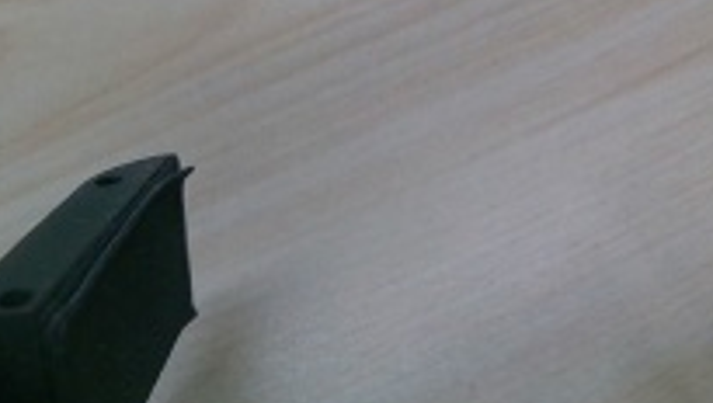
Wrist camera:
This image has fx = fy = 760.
How far does the camera sit from pixel column 279, row 126? Round it. Roughly 14 cm
Give the depth of pixel column 547, row 324 relative to the camera. Round it. Roughly 12 cm
As seen in the photo, which lies farther from the camera: pixel column 467, row 36 or pixel column 478, row 265? Pixel column 467, row 36
